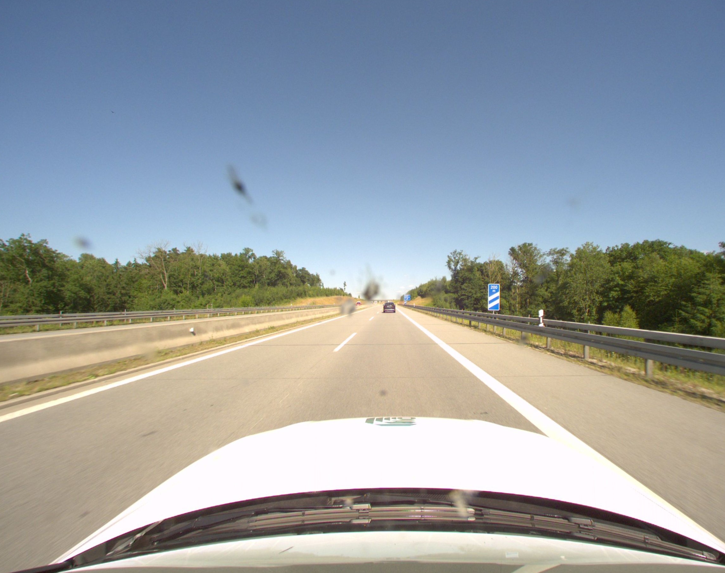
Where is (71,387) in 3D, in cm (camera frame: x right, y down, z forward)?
(-554, 192, 630)

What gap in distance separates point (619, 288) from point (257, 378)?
73.4m

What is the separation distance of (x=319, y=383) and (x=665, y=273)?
68410 mm

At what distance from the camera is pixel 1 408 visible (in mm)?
5205

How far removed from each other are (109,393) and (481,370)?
23.5 feet

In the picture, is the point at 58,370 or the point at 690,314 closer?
the point at 58,370

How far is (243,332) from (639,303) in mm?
66815

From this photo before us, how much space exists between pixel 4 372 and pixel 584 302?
77.7 m

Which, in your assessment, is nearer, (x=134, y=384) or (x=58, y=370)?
(x=134, y=384)

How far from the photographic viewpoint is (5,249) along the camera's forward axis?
72.5m

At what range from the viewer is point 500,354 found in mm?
8424

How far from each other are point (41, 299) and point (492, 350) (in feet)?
326

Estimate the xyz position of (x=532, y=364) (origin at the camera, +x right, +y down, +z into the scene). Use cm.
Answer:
(408, 184, 699)

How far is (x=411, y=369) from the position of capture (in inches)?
270

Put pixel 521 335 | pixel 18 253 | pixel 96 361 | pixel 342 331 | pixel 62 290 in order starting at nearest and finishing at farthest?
pixel 96 361 < pixel 521 335 < pixel 342 331 < pixel 18 253 < pixel 62 290

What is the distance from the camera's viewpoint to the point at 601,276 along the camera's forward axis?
2363 inches

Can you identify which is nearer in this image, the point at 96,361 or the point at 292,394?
the point at 292,394

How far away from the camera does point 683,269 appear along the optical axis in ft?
156

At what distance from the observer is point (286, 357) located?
8882 mm

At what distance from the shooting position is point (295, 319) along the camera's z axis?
77.1ft

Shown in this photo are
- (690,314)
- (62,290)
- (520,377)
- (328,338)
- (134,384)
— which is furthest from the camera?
(62,290)

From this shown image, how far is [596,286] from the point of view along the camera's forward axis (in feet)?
195

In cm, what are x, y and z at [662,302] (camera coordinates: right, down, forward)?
(5329, 280, 5046)
